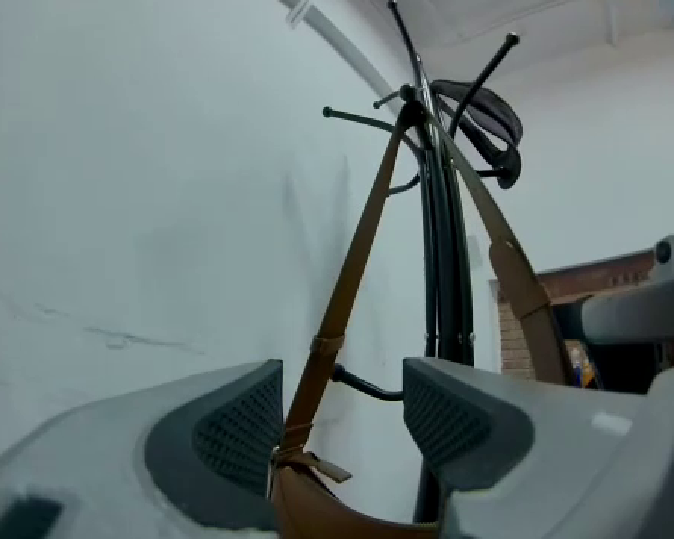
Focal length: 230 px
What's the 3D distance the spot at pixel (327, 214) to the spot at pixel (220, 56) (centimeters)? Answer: ~44.7 centimetres
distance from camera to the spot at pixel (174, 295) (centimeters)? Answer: ~28.8 centimetres
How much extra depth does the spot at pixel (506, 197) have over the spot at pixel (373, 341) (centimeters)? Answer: ~61.8 centimetres
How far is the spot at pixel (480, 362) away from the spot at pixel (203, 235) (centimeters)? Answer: ~132.8 centimetres
